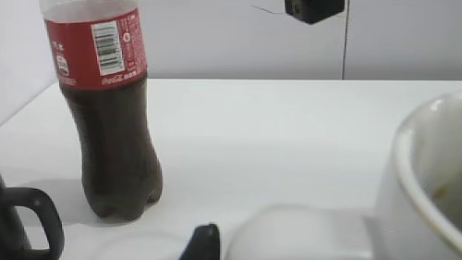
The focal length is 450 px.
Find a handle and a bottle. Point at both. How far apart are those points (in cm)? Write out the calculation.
Handle: at (33, 199), depth ≈ 26.1 cm
Bottle: at (93, 27), depth ≈ 28.0 cm
Offset across the image ≈ 10.7 cm
Depth offset = 28.0 - 26.1 = 1.9 cm
Distance = sqrt(offset across the image^2 + depth offset^2) = sqrt(10.7^2 + 1.9^2) = 10.9 cm
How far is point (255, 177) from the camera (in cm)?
39.6
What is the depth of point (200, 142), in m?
0.45
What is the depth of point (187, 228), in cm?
34.0
